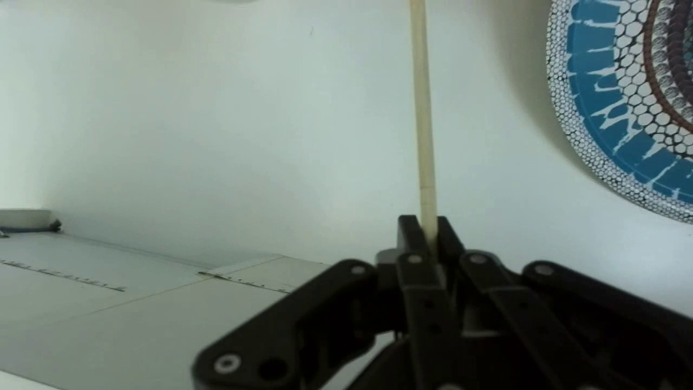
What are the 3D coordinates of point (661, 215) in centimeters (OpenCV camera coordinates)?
(34.3, 2.1, 43.7)

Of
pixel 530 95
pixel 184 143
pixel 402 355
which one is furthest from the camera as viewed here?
pixel 184 143

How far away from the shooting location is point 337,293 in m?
0.107

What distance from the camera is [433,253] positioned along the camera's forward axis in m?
0.147

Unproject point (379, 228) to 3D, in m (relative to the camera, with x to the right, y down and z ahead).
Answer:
(0.041, 0.043, 0.536)

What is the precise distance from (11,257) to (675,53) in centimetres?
75.4

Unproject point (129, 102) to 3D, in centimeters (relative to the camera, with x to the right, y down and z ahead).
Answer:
(-33.6, -14.5, 60.8)

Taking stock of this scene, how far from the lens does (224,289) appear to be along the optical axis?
352 millimetres

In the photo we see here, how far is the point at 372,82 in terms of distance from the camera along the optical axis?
50.9 cm

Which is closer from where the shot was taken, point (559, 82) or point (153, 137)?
point (559, 82)

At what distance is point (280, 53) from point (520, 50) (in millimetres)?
301

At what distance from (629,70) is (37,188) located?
873mm

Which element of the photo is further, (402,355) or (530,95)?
(530,95)

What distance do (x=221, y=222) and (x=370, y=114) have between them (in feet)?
0.901

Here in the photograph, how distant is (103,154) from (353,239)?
427 millimetres

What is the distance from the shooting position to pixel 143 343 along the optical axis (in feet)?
0.747

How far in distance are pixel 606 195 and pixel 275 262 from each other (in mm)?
400

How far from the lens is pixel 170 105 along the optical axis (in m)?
0.591

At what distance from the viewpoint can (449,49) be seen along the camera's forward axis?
18.82 inches

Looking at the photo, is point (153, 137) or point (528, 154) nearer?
point (528, 154)

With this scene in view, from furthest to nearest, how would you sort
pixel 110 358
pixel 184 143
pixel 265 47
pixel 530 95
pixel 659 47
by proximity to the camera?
pixel 184 143
pixel 265 47
pixel 530 95
pixel 659 47
pixel 110 358

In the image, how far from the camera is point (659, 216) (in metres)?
0.447

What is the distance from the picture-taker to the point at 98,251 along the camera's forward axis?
0.569 metres
